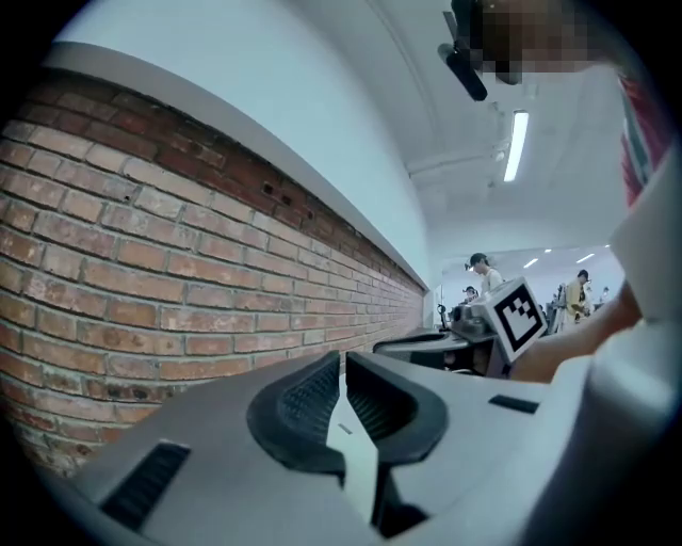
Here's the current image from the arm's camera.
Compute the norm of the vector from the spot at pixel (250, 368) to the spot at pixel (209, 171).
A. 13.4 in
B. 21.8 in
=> B. 21.8 in
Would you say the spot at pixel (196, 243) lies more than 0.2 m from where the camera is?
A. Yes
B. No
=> A. Yes
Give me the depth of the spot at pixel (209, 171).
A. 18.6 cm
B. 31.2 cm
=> B. 31.2 cm
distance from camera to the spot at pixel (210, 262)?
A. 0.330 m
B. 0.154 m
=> A. 0.330 m
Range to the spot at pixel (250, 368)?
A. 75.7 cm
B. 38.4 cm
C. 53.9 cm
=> B. 38.4 cm
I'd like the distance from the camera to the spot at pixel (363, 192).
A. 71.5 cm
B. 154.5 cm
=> A. 71.5 cm
